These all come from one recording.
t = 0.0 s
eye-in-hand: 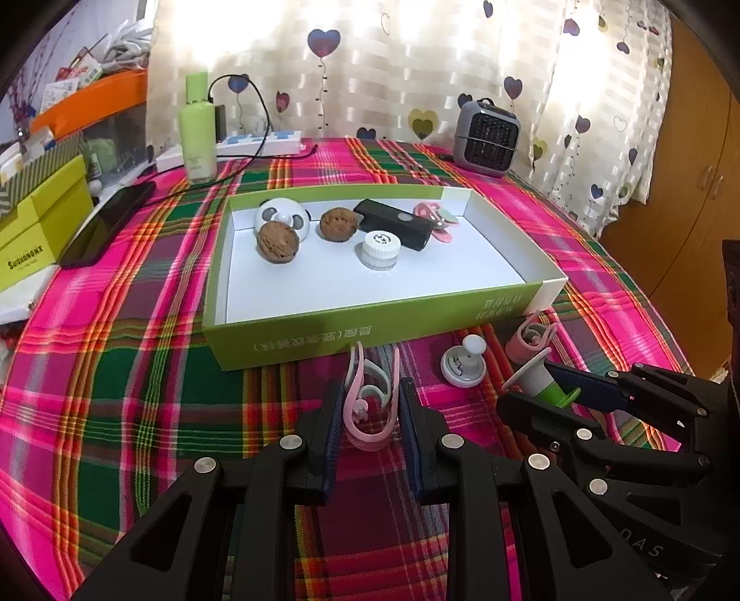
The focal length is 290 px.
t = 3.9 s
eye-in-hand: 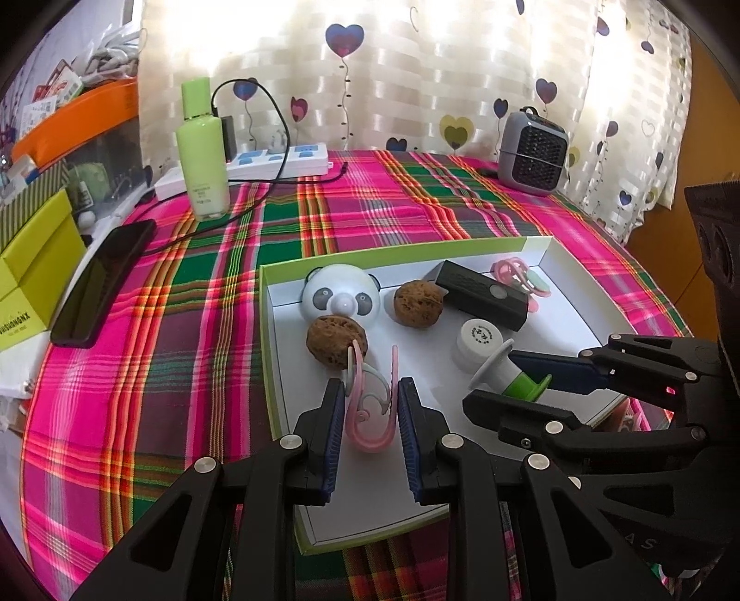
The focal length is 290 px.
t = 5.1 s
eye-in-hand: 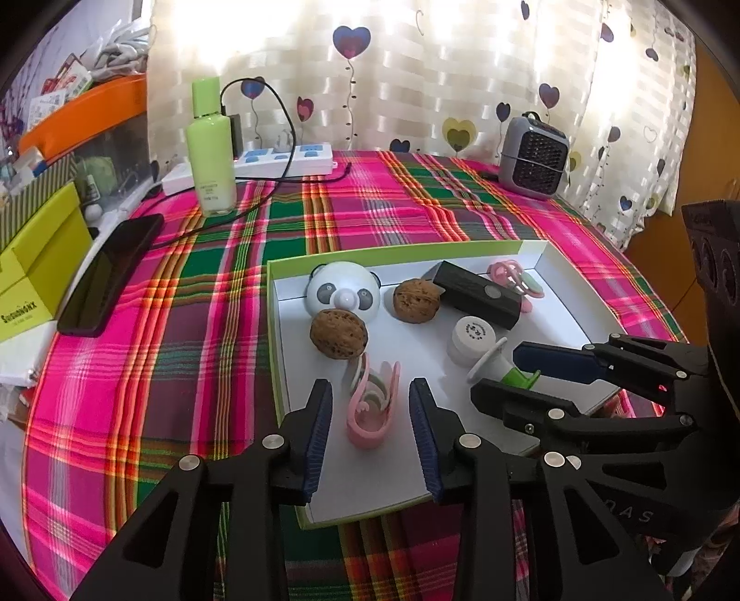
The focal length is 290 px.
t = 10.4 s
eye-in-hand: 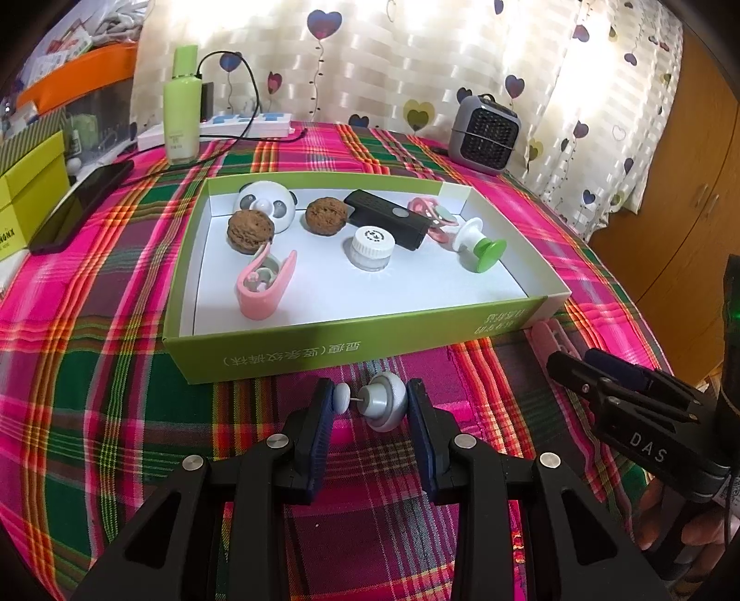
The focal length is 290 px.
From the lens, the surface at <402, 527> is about 0.093 m away.
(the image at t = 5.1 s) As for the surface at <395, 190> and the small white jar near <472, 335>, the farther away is the surface at <395, 190>.
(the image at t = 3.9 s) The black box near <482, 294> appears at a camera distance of 0.170 m.
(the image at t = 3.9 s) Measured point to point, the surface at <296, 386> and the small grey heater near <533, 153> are 0.442 m apart.
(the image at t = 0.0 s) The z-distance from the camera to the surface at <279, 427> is 0.124 m.
